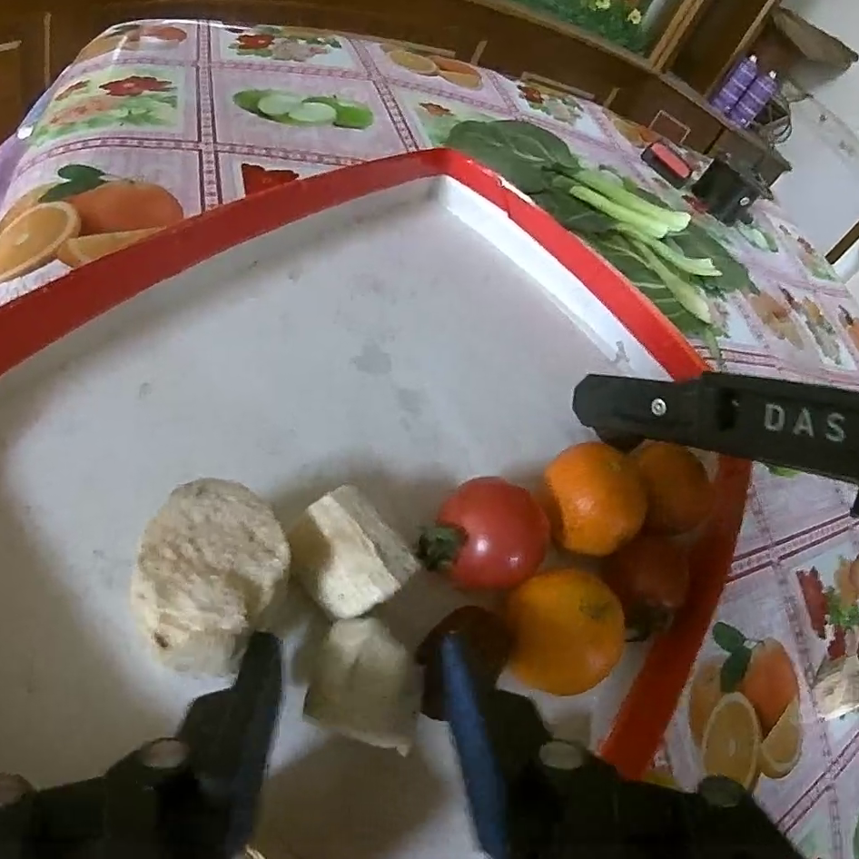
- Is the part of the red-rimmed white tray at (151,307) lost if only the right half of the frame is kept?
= yes
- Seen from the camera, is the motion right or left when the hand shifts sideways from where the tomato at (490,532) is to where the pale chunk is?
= left
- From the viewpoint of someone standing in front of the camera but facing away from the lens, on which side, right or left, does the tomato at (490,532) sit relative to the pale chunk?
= right
